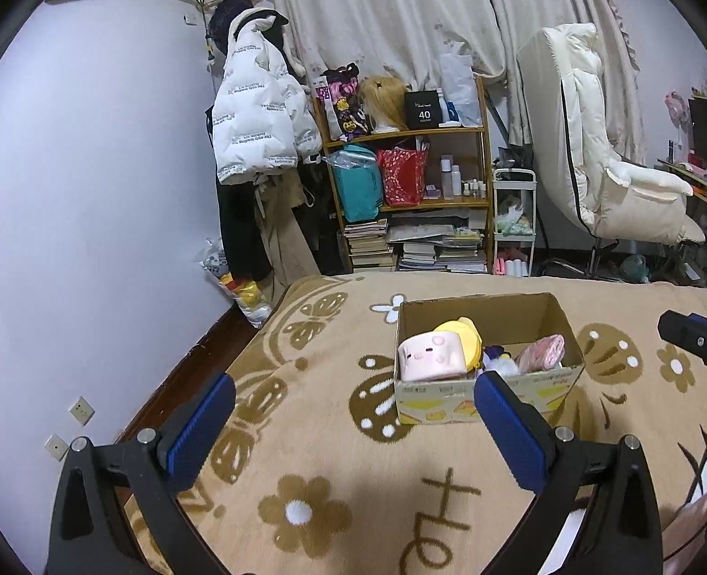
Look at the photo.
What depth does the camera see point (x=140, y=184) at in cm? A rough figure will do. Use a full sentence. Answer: The depth of point (x=140, y=184) is 89 centimetres.
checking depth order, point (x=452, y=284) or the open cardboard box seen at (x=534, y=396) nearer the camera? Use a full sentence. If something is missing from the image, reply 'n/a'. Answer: Between point (x=452, y=284) and the open cardboard box seen at (x=534, y=396), the one that comes first in depth is the open cardboard box seen at (x=534, y=396).
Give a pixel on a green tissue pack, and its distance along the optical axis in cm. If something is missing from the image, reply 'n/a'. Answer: n/a
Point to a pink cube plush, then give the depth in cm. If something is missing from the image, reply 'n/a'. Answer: (x=431, y=357), 29 centimetres
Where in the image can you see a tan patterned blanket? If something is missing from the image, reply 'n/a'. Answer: (x=313, y=452)
